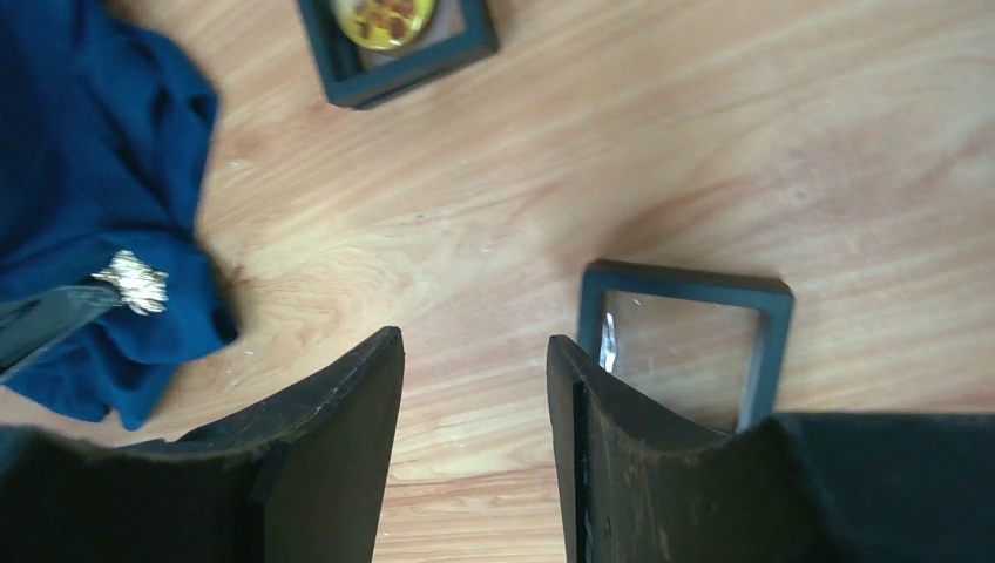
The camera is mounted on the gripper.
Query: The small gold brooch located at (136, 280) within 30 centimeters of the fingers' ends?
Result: yes
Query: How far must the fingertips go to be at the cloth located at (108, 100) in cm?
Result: 25.0 centimeters
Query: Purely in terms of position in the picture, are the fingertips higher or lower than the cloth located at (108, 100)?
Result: lower
